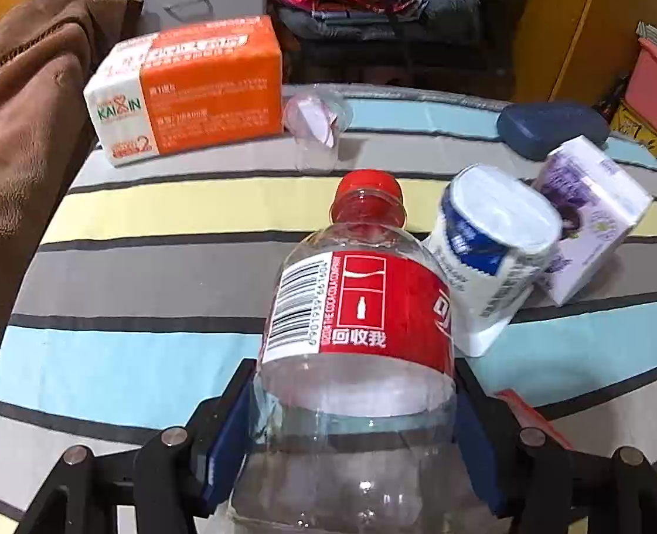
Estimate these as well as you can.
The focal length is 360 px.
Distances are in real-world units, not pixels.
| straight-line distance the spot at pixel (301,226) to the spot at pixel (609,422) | 186mm |
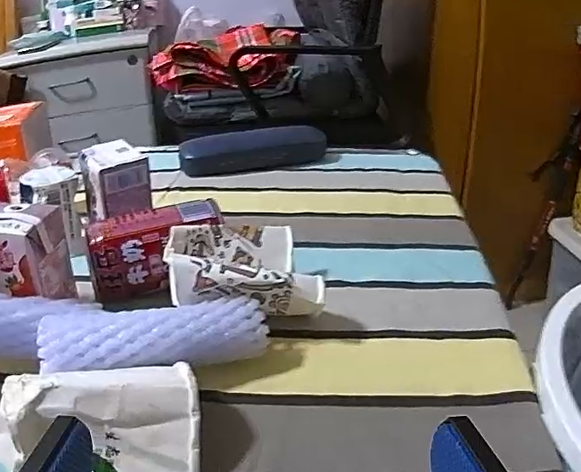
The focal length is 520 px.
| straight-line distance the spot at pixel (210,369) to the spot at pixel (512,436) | 149mm |
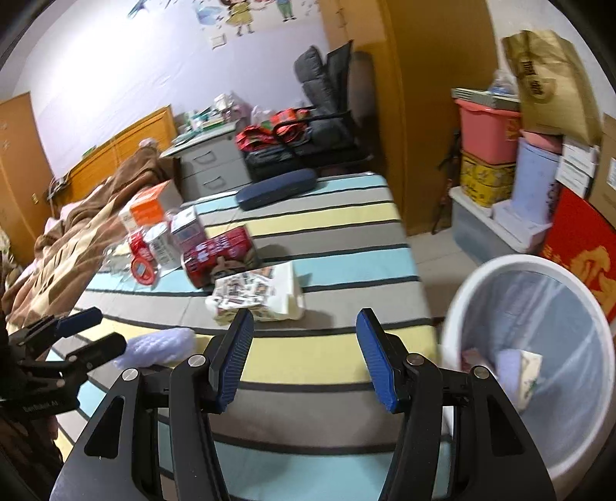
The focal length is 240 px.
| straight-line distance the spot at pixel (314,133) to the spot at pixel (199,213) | 563mm |
